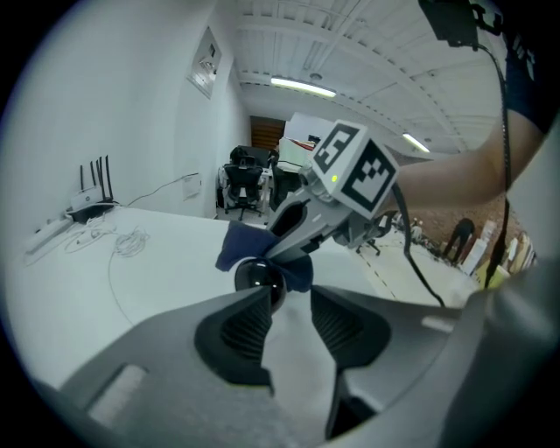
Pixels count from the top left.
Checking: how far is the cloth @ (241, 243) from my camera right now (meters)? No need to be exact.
approximately 0.16 meters
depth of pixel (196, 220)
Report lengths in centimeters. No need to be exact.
approximately 39 centimeters
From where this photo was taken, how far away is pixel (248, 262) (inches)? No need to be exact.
approximately 5 inches
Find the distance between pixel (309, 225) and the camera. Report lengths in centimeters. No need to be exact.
approximately 14 centimeters
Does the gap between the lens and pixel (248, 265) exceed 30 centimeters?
no
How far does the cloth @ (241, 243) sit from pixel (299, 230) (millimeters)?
approximately 75 millimeters
